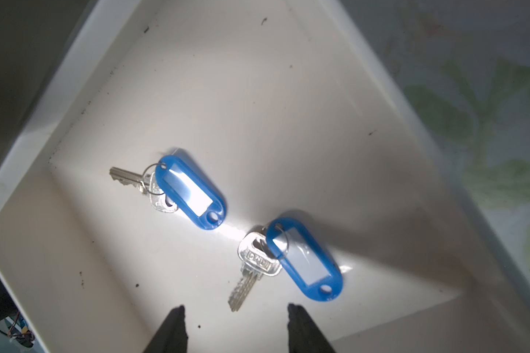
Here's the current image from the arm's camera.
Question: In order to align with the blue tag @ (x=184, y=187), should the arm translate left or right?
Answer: In this image, the blue tag @ (x=184, y=187) sits on the gripper's left.

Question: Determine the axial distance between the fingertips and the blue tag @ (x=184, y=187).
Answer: Along where the gripper points, the separation between its tips and the blue tag @ (x=184, y=187) is 6.0 cm.

